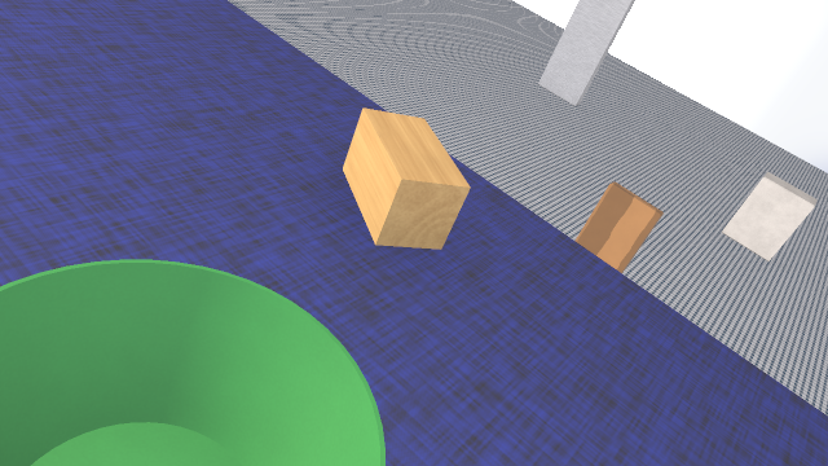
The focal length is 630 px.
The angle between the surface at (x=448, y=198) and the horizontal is 90 degrees.
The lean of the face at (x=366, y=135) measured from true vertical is 0 degrees.
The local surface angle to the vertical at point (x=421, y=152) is 90 degrees.
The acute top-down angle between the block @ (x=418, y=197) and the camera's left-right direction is 70 degrees.
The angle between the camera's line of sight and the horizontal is 32 degrees.
